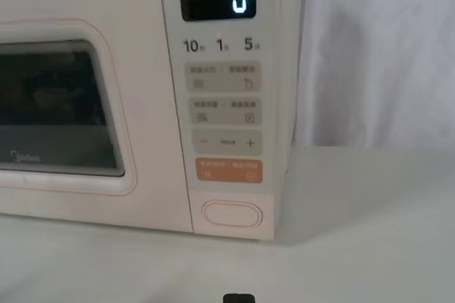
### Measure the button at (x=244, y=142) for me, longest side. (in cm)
5.8 cm.

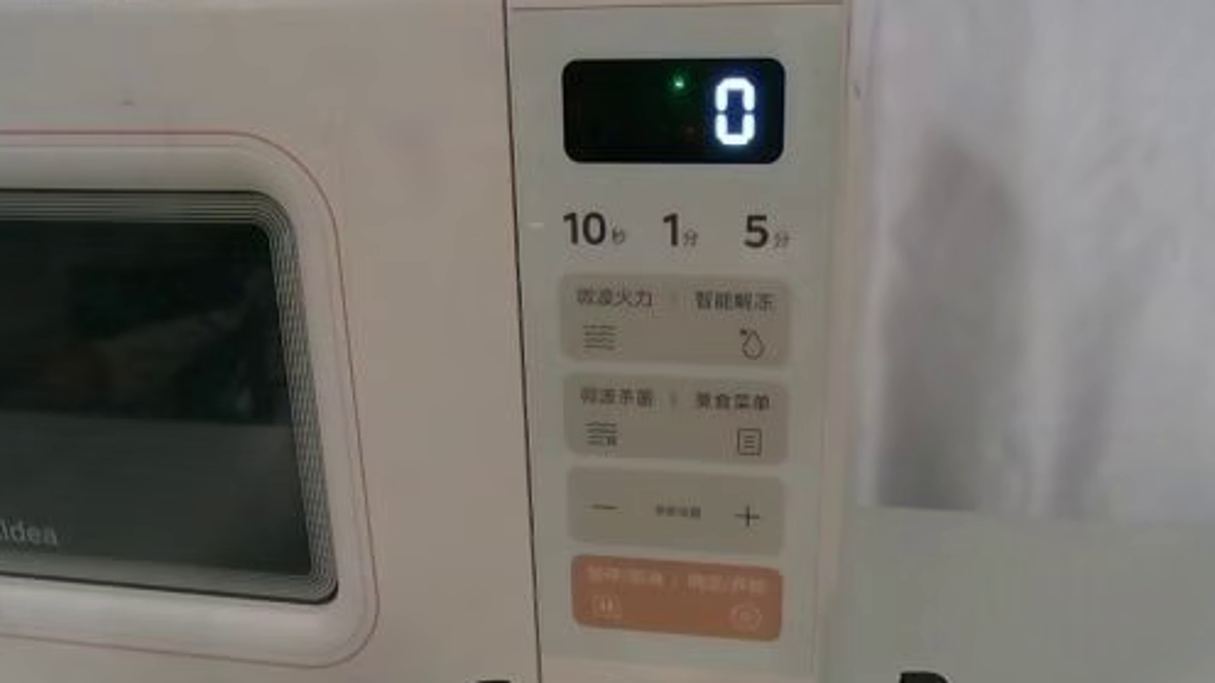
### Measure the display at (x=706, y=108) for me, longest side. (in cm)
5.2 cm.

